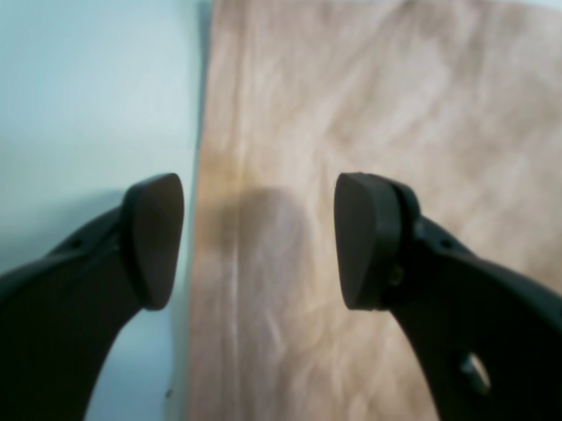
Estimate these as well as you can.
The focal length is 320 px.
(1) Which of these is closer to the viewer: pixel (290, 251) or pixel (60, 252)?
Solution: pixel (60, 252)
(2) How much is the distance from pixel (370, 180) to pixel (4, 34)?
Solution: 21.5 cm
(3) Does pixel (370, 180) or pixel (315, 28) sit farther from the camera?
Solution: pixel (315, 28)
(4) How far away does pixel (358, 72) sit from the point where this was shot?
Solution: 16.3 cm
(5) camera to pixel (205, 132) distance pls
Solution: 15.7 cm
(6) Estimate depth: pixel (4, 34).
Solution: 16.9 cm
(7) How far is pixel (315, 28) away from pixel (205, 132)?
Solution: 8.0 cm
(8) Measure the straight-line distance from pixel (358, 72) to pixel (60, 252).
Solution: 15.1 cm
